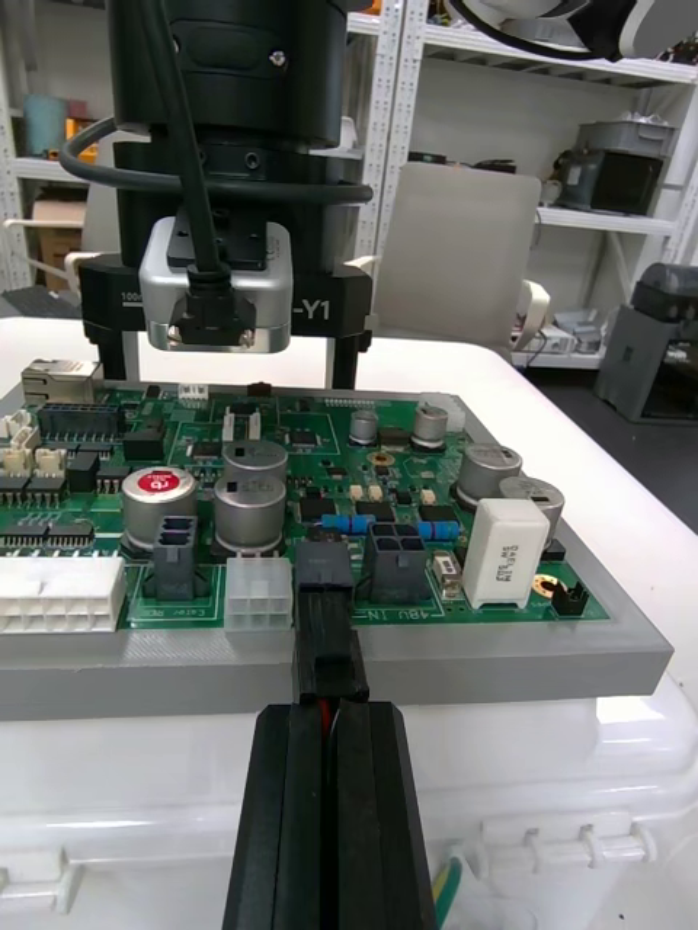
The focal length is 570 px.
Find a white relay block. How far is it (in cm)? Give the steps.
Position in the image: (503, 551)
Endpoints: (493, 603), (516, 499)
Size in the image = √((516 − 493)² + (603 − 499)²) = 107 px
True size ≈ 2.4 cm
Distance from the camera = focal length × true size ÷ size in the image = 570 × 2.4 ÷ 107 = 12.8 cm
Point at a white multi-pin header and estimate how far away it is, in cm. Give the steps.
Position in the image: (55, 595)
Endpoints: (63, 558), (63, 632)
Size in the image = 632 − 558 = 74 px
True size ≈ 1.5 cm
Distance from the camera = focal length × true size ÷ size in the image = 570 × 1.5 ÷ 74 = 11.6 cm
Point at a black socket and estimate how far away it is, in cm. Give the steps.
Position in the image: (322, 560)
Endpoints: (294, 564), (349, 564)
Size in the image = 349 − 294 = 55 px
True size ≈ 1.2 cm
Distance from the camera = focal length × true size ÷ size in the image = 570 × 1.2 ÷ 55 = 12.4 cm
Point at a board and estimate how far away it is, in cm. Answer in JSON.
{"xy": [394, 487], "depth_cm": 17.8}
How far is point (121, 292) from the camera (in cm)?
22.1
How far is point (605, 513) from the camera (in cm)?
47.8
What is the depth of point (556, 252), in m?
2.91
